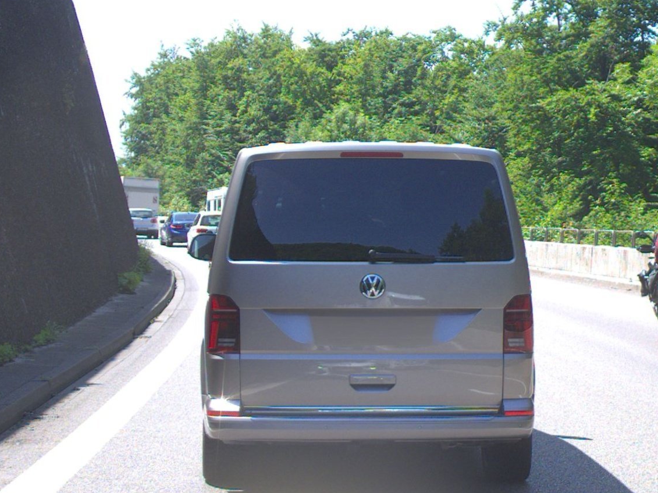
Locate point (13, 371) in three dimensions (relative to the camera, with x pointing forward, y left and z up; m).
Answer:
(17.74, 2.78, -1.10)

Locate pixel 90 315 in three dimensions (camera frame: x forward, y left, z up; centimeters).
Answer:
(2488, 296, -85)

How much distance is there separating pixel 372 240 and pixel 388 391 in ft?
2.57

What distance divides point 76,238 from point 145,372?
657 centimetres

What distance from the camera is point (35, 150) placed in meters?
23.9

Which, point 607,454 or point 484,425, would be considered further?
point 607,454

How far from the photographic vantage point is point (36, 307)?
20.4 m

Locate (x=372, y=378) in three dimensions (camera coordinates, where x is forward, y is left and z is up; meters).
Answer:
(10.26, -0.23, -0.67)

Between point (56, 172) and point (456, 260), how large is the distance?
16024 mm

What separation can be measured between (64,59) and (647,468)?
20.5 m

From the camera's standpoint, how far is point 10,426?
45.5 ft

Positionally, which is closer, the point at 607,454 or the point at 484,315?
the point at 484,315

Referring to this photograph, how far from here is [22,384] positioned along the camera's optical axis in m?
16.5

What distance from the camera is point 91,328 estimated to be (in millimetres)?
24349

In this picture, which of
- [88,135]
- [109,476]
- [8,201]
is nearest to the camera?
[109,476]

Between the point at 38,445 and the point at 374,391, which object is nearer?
the point at 374,391

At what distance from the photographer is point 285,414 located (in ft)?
33.7

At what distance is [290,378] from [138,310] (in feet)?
60.4

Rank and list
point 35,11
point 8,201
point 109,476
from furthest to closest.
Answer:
point 35,11
point 8,201
point 109,476

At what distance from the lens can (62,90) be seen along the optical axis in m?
29.4

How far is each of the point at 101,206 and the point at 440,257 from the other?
20.4m

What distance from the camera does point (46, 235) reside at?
22949 millimetres

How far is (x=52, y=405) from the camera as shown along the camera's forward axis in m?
15.8
